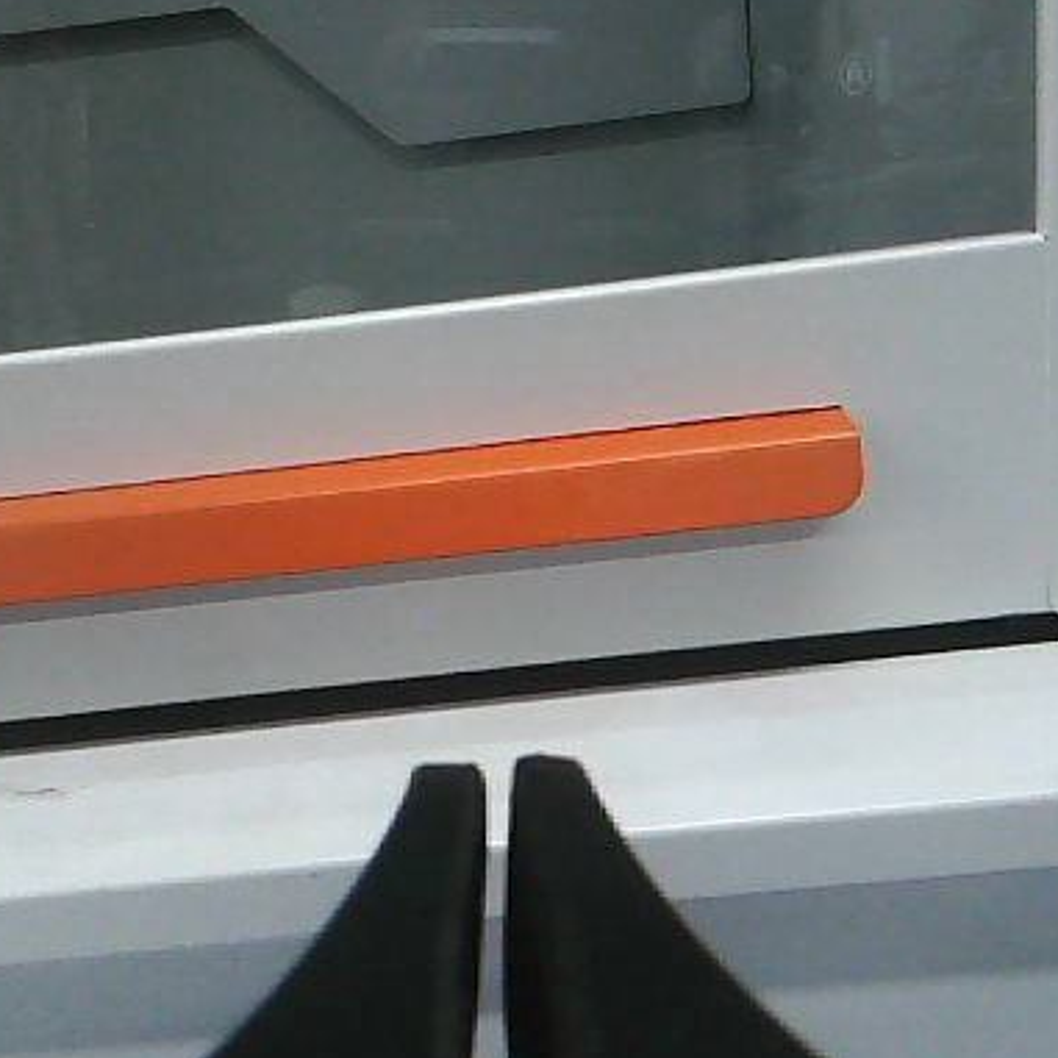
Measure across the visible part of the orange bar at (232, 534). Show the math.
True span ≈ 2.7 cm
Opposite edges: (226, 476), (237, 578)
Span in pixels = sqrt((237 - 226)^2 + (578 - 476)^2) = 103 px
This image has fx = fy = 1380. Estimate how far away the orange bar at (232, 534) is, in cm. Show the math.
Depth = focal length * true span / span in pixels = 1380 * 2.7 / 103 = 36.2 cm
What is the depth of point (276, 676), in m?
0.38
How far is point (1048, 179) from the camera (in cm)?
33.6
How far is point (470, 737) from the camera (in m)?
0.37
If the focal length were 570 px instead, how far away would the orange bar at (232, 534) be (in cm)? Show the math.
Depth = focal length * true span / span in pixels = 570 * 2.7 / 103 = 14.9 cm
